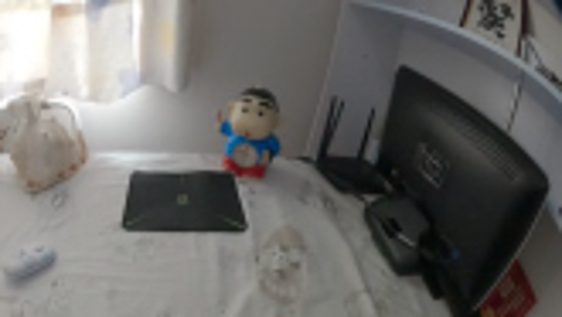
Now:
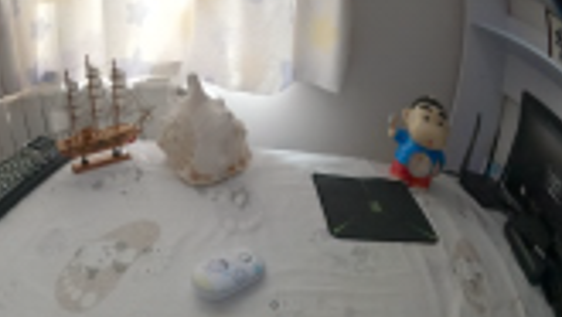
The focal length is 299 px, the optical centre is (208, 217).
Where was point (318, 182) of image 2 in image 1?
[134, 180]
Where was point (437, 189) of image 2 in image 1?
[278, 177]
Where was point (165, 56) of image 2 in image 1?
[34, 74]
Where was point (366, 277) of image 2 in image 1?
[140, 264]
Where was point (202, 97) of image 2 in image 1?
[34, 118]
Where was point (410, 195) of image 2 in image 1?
[234, 186]
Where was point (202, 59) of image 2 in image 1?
[57, 76]
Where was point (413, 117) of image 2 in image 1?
[235, 109]
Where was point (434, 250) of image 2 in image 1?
[236, 239]
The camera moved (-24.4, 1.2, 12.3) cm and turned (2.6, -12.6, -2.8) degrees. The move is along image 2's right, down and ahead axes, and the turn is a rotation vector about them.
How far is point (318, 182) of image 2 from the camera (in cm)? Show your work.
In image 1: (134, 180)
Lens distortion: too large to triangulate
Depth by eye ≈ 58.6 cm
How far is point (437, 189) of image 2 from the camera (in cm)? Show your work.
In image 1: (278, 177)
Lens distortion: too large to triangulate
Depth by eye ≈ 60.2 cm
